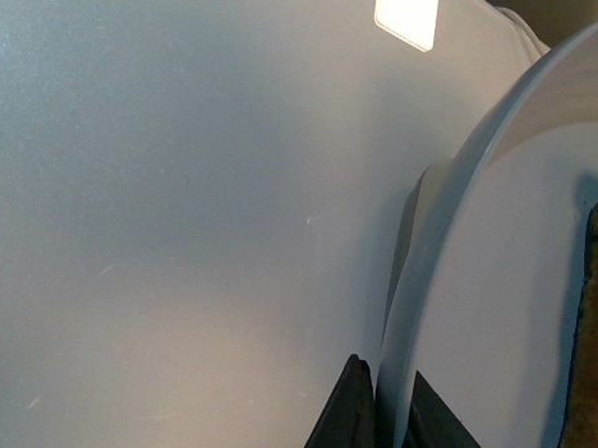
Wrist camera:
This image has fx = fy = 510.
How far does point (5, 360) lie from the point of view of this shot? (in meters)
0.300 metres
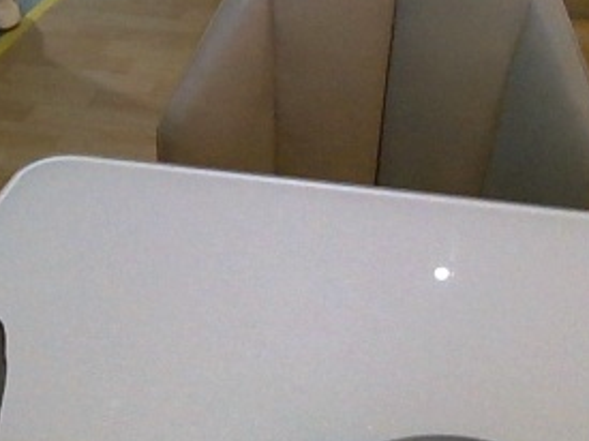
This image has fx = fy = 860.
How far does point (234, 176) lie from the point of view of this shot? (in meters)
0.835 metres
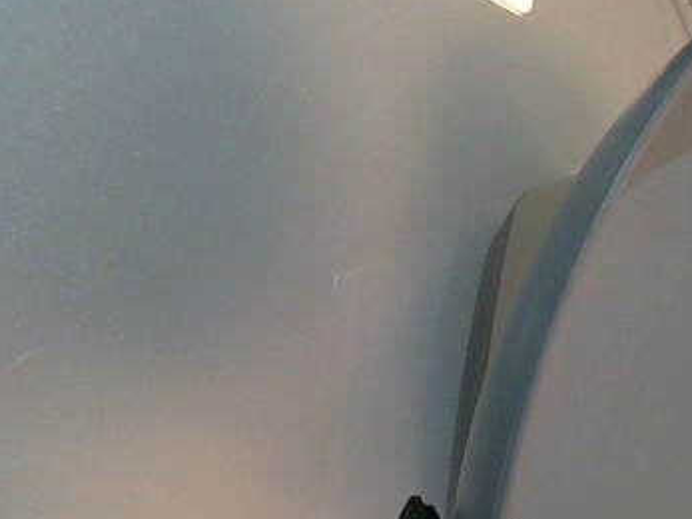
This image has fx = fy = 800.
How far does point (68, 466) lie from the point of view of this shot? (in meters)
0.330 metres
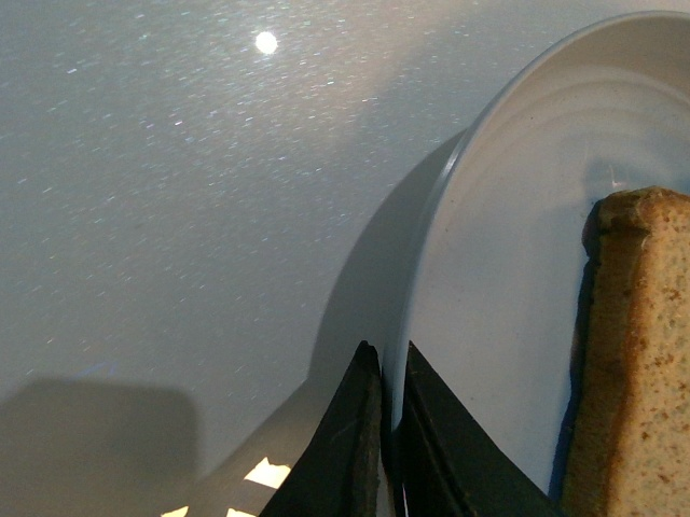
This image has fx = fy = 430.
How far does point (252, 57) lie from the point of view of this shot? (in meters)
0.101 metres
